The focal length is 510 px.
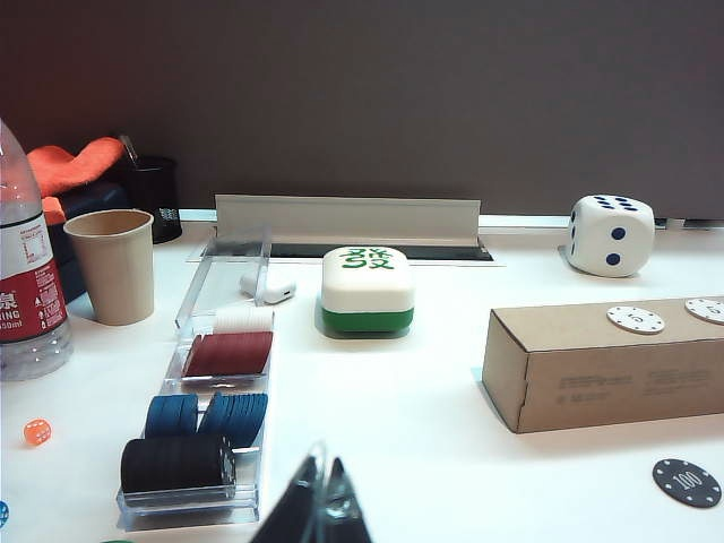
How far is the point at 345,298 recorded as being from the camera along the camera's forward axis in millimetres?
456

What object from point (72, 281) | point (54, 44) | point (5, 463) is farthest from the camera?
point (54, 44)

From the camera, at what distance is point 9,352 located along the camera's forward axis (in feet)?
1.289

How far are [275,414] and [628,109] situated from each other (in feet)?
2.049

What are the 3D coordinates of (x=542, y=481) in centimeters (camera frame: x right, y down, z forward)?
(10.8, 13.2, 32.6)

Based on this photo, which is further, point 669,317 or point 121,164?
point 121,164

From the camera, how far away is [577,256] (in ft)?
2.072

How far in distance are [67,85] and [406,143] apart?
448mm

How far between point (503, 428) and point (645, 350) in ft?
0.366

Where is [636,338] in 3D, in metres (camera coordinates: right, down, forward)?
(0.185, 0.046, 0.361)

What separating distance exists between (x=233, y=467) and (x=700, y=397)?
0.337 meters

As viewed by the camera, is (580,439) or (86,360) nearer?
(580,439)

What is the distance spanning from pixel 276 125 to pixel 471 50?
0.273 metres

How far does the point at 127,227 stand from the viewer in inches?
19.41

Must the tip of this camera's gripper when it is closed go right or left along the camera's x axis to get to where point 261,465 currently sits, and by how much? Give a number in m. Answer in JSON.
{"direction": "left", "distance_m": 0.062}

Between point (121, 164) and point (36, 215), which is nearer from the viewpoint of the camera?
point (36, 215)

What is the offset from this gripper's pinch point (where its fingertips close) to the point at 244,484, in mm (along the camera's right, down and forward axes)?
(-68, 92, 221)

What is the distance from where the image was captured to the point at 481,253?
2.242ft

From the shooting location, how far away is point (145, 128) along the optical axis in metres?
0.693

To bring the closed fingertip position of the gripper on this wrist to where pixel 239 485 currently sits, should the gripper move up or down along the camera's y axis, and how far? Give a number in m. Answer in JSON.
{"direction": "down", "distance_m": 0.085}

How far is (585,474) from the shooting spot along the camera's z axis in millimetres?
333

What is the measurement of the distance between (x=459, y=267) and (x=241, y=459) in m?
0.391

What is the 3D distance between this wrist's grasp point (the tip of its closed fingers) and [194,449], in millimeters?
221

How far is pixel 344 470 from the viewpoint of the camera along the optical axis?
331 millimetres

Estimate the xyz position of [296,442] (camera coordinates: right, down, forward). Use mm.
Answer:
(-51, 116, 352)

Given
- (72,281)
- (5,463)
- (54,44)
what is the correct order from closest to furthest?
(5,463) < (72,281) < (54,44)

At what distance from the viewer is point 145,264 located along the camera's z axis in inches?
19.07
